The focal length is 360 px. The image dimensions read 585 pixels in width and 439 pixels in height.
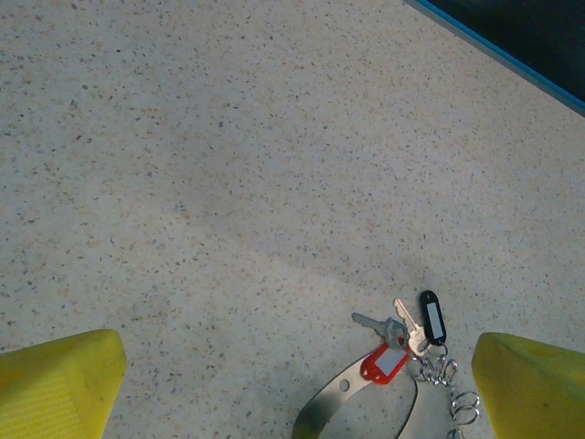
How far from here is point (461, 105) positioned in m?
0.404

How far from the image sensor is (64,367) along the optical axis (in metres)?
0.072

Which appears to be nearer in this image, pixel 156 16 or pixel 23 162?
pixel 23 162

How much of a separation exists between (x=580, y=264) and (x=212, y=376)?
0.436 m

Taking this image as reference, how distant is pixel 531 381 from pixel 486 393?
19 millimetres

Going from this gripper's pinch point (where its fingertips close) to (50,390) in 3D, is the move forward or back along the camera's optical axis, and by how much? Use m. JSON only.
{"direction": "back", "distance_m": 0.025}

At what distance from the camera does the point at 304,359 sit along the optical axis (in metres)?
0.268

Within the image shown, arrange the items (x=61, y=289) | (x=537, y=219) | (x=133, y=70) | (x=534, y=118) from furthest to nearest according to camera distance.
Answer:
(x=534, y=118) > (x=537, y=219) > (x=133, y=70) > (x=61, y=289)

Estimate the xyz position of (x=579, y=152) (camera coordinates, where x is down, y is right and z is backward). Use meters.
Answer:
(-0.089, 0.383, -0.470)

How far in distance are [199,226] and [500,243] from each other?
0.310 meters

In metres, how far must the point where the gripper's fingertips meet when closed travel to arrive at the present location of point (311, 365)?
0.192

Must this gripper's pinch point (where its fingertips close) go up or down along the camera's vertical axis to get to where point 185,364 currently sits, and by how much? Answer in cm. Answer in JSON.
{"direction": "down", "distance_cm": 6.3}

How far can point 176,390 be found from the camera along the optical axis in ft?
0.760

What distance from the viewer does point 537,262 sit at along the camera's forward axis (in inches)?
15.35

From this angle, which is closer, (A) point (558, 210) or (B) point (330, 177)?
(B) point (330, 177)

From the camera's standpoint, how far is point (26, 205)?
0.738ft

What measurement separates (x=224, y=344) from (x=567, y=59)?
1.849 feet

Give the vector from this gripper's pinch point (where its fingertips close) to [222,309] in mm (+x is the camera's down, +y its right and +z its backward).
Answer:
(30, -51, -161)

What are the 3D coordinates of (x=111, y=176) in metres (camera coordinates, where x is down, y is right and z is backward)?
(-0.030, -0.126, -0.248)

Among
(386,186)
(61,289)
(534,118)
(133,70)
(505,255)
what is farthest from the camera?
(534,118)

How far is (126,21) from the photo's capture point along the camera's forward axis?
0.279m

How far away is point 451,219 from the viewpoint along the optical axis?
35.6 cm

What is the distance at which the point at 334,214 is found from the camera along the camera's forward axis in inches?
12.08

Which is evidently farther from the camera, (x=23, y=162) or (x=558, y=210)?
(x=558, y=210)

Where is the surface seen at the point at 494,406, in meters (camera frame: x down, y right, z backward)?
(0.045, 0.049, -0.085)

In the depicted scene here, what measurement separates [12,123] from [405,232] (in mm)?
316

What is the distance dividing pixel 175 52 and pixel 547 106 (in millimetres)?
470
